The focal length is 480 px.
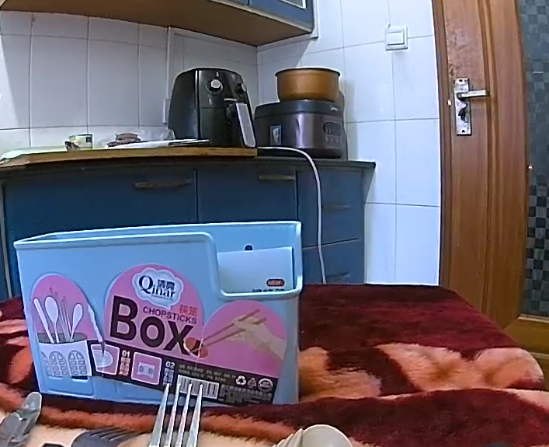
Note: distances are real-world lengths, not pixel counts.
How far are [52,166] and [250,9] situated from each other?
0.976 m

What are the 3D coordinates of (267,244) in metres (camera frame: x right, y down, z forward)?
(-0.005, 0.014, 0.328)

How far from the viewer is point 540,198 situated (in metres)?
1.271

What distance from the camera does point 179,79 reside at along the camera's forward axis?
1437mm

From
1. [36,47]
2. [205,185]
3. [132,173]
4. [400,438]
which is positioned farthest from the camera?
[36,47]

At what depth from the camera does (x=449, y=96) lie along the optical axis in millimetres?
1410

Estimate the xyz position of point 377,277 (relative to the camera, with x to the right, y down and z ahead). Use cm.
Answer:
(37.6, 19.1, 171.5)

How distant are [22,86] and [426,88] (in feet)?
4.189

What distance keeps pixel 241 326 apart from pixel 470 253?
50.49 inches

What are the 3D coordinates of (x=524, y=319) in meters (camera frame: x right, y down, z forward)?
(0.775, 0.267, 1.308)

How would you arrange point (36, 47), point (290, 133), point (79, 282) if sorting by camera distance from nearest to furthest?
point (79, 282) → point (36, 47) → point (290, 133)

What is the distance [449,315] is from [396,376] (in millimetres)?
158

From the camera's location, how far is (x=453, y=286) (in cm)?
143.1

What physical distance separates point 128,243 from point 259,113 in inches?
56.25

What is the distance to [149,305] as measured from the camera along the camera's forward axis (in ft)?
0.901

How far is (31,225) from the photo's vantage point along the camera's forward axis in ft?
2.642

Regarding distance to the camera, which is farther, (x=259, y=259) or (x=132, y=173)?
(x=132, y=173)

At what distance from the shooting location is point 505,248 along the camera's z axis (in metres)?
1.328

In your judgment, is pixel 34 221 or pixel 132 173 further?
pixel 132 173

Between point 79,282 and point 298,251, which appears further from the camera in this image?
point 298,251

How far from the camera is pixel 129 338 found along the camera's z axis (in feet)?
0.909

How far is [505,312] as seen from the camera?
1342mm

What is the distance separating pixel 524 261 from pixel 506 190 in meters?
0.220
